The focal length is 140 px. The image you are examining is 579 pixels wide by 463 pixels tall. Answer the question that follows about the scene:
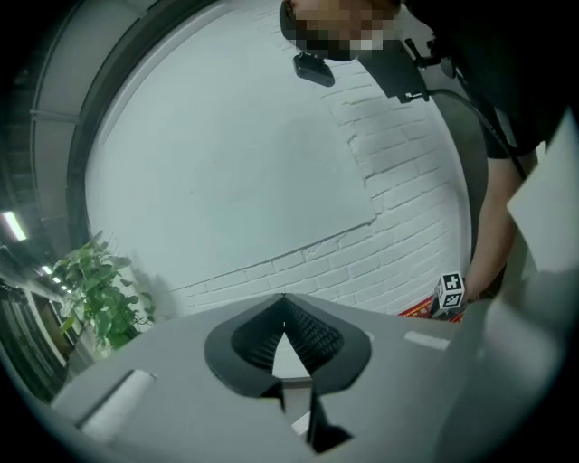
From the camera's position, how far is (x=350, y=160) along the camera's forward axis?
1.162 feet

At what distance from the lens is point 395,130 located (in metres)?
0.312

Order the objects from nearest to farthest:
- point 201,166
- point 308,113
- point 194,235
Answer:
point 308,113, point 201,166, point 194,235

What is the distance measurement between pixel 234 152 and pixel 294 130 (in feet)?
0.651

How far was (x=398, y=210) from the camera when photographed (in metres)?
0.364

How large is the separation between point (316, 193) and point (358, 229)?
17.1 centimetres

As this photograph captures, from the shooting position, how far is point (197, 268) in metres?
0.500

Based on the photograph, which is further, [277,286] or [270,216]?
[277,286]

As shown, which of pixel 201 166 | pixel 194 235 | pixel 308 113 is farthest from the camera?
pixel 194 235

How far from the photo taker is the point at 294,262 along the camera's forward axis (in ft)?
1.447

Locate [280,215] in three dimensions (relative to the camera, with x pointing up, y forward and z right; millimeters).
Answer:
(45, 413, -28)

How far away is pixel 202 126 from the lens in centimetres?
37.5

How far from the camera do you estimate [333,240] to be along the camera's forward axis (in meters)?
0.410

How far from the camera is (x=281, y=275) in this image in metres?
0.457

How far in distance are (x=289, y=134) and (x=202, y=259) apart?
1.796 feet

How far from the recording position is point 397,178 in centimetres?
34.5

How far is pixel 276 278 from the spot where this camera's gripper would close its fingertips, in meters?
0.375

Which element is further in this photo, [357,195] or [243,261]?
[243,261]

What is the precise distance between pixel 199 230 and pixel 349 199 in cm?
52.9

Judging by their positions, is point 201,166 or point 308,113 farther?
point 201,166

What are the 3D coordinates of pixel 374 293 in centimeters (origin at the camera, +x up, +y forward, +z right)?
(-23.5, 43.4, 31.9)

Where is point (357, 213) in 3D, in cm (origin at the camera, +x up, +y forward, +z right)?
(5.0, 38.4, 20.6)

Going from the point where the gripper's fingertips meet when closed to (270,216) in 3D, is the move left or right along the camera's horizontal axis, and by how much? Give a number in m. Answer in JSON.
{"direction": "left", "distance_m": 0.064}

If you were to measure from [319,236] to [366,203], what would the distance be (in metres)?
0.176

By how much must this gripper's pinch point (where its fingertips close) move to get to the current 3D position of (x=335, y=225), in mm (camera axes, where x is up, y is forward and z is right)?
(68, 290, 131)

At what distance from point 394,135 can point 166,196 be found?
0.878 meters

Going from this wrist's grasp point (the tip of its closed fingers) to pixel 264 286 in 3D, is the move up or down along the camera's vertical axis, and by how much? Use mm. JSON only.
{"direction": "down", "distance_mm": 151}
